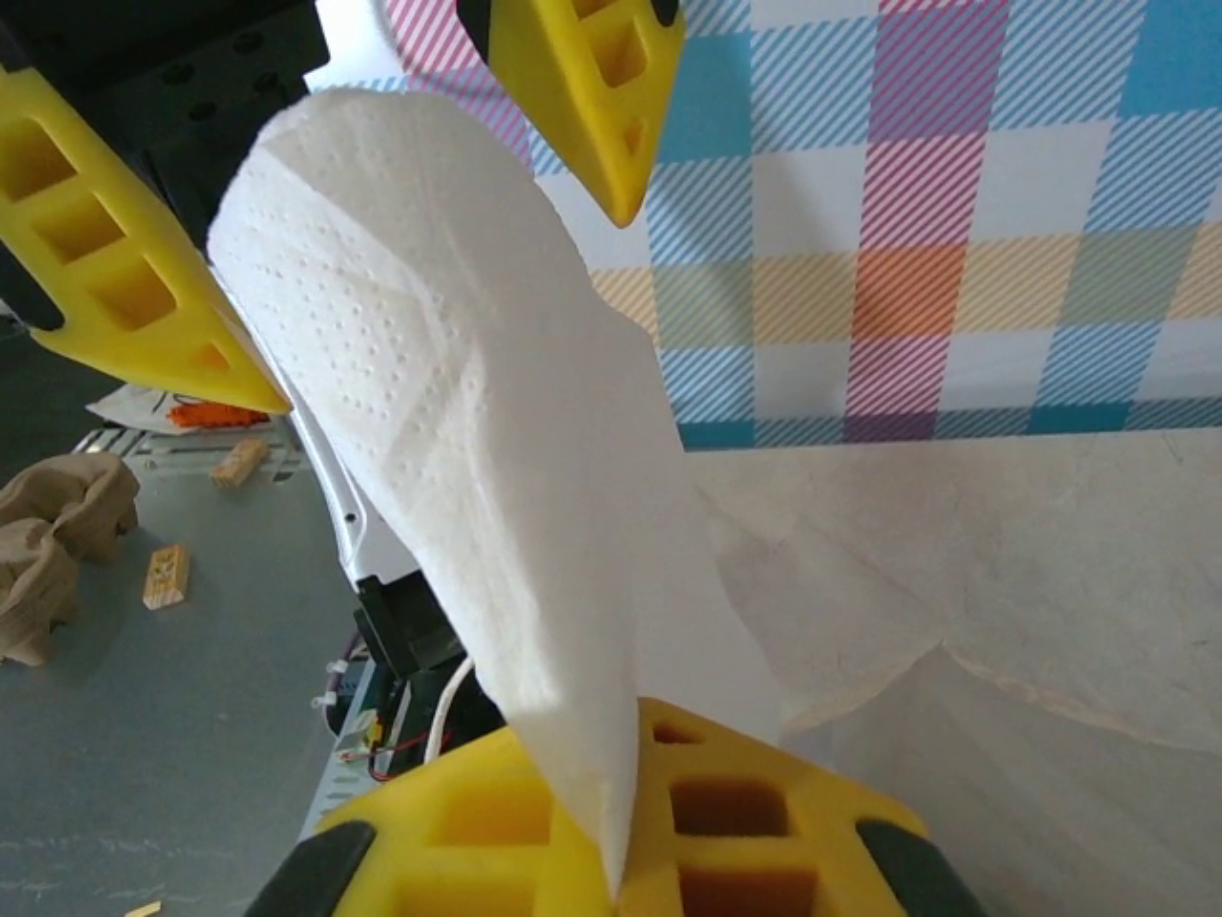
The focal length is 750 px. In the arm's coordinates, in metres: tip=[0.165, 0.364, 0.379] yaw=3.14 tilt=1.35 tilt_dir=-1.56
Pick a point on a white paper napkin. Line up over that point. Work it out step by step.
White paper napkin: pixel (478, 497)
Where the gripper would land: (614, 744)
Gap right in the image: about -0.007 m
Gap up in the image: about -0.004 m
Image right, in the arm's axes = (cos(yaw), sin(yaw)) = (cos(3.14), sin(3.14)) = (-1.000, 0.002)
Image up, in the arm's axes = (-sin(yaw), cos(yaw)) = (-0.002, -1.000)
Move = gap right * image right + gap up * image up = -0.007 * (-1.000, 0.002) + (-0.004) * (-0.002, -1.000) = (0.007, 0.004) m
Goal = tip + move = (0.165, 0.364) + (0.007, 0.004) = (0.172, 0.368) m
Distance to move = sqrt(0.007^2 + 0.004^2) = 0.008 m
Already lined up (within 0.02 m)? 0.008 < 0.02, so yes
